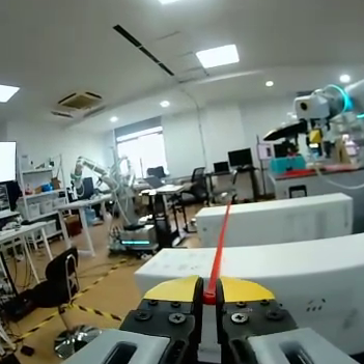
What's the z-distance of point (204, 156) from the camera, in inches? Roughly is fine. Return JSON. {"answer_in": 206}
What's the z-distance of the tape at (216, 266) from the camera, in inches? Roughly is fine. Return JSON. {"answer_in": 7}
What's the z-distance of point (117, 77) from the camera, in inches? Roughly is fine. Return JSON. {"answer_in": 126}
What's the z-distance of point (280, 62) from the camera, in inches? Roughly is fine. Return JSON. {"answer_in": 127}
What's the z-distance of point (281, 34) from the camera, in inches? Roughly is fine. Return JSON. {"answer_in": 91}
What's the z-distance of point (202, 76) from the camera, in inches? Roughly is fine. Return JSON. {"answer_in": 145}
